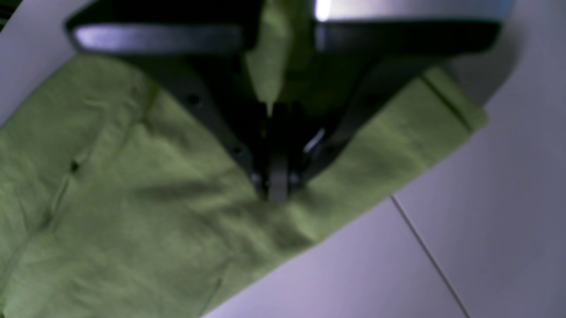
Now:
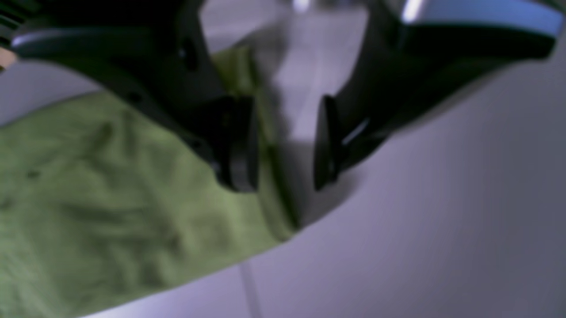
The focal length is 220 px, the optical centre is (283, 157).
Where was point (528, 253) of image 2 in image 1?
out of view
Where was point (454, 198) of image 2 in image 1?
out of view
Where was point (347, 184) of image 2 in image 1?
[506, 60]
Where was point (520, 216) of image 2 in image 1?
out of view
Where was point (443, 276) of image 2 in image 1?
out of view
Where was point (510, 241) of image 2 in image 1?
out of view
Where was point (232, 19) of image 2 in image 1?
out of view
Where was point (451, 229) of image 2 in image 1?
out of view
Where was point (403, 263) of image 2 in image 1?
out of view
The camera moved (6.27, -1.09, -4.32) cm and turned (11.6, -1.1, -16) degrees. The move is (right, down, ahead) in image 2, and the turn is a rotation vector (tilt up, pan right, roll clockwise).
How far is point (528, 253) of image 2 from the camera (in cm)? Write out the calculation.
Match in image 1: out of view, so can't triangulate
Estimated depth: about 12.9 cm
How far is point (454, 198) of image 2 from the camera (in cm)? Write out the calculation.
Match in image 1: out of view, so can't triangulate
Estimated depth: about 13.9 cm
